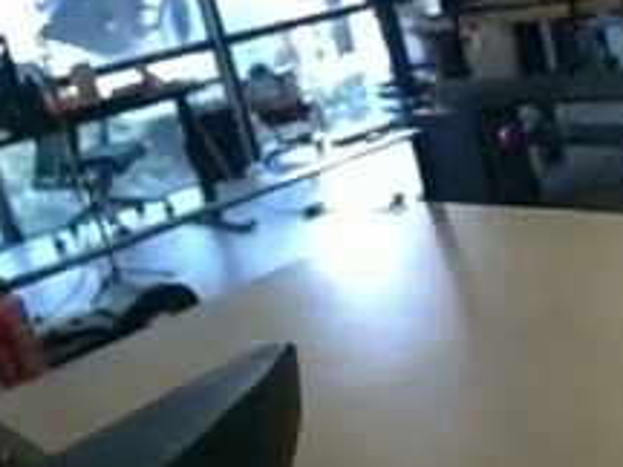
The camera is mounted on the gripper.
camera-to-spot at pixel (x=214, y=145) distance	3.79 meters
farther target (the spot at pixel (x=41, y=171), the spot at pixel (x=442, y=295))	the spot at pixel (x=41, y=171)
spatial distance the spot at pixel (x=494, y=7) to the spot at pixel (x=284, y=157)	1.03 meters
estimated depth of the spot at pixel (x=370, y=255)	0.39 meters
